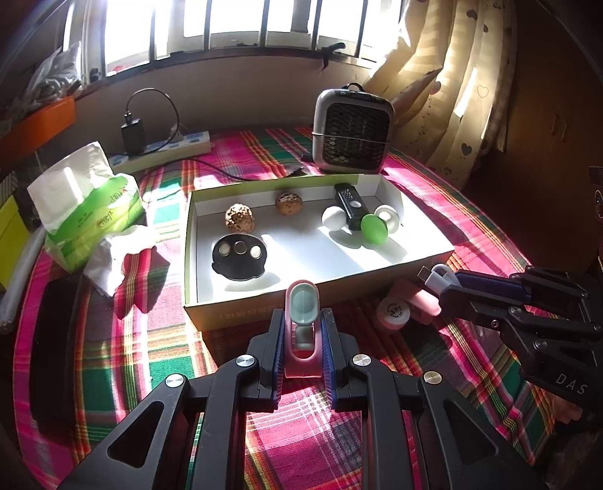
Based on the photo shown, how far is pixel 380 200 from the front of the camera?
29.6cm

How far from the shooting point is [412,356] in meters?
0.156

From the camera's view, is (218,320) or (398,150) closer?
(218,320)

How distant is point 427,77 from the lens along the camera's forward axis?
0.401 metres

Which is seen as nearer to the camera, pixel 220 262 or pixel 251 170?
pixel 220 262

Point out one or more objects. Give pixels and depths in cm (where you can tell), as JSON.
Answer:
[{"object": "small grey heater", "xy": [352, 130], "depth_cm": 29.1}, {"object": "open white box", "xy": [415, 260], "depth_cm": 17.4}, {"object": "black disc", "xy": [238, 256], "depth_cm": 18.6}, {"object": "black remote", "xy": [349, 205], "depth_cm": 24.4}, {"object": "green-and-white roller", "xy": [374, 228], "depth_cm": 22.2}, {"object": "tissue pack", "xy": [89, 211]}]

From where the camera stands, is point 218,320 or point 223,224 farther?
point 223,224

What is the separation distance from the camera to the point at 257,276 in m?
0.186

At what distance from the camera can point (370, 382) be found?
0.217ft

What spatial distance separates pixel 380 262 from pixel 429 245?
0.064 m

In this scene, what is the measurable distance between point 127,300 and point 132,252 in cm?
4.8

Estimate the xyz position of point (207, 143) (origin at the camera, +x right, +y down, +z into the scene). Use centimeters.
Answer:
(-17.2, -20.8, 36.8)

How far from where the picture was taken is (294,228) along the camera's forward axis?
0.242m

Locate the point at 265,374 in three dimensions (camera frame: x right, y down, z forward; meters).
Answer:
(-0.013, 0.042, 0.074)

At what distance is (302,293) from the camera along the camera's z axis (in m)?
0.116

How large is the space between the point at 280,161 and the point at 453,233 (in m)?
0.291

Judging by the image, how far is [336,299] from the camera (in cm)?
17.5

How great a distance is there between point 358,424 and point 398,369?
52 millimetres
